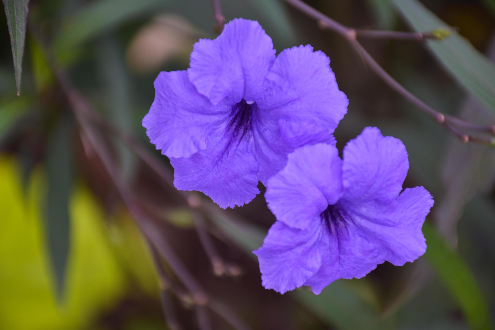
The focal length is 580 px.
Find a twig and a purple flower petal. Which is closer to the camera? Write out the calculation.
Twig: pixel (398, 35), depth ~ 15.2 cm
Purple flower petal: pixel (296, 107), depth ~ 12.6 cm
Depths: 12.6 < 15.2
Closer: purple flower petal
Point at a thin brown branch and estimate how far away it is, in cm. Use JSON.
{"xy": [208, 244], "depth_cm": 19.0}
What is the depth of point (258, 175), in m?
0.134
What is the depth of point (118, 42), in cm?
23.0
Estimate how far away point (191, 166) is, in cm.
13.1
